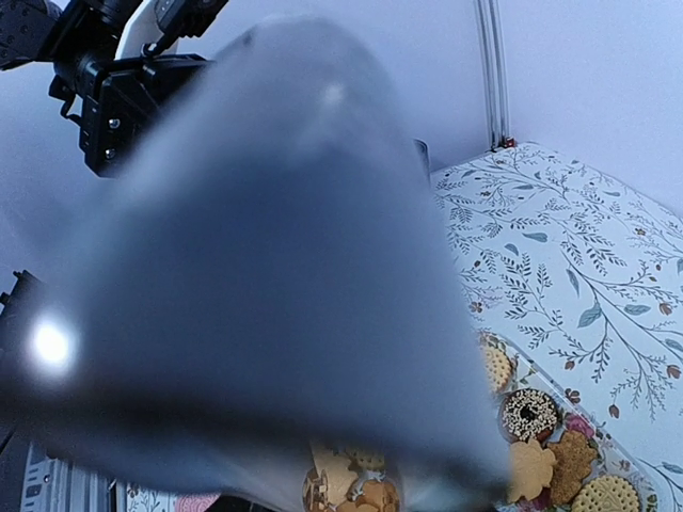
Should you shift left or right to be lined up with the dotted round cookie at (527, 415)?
From what I can see, right.

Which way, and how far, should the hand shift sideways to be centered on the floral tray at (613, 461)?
18.3 cm to the right.

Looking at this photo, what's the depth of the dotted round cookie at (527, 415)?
21.5 cm, roughly.

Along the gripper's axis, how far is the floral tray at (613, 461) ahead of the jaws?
Close to 3.3 cm.

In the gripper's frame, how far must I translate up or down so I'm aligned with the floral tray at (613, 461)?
The up/down move of the end effector in its own frame that lines it up with the floral tray at (613, 461) is 11.5 cm down.

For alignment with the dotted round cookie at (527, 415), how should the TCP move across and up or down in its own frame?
It's 12.8 cm to the right and 10.6 cm down in the gripper's frame.

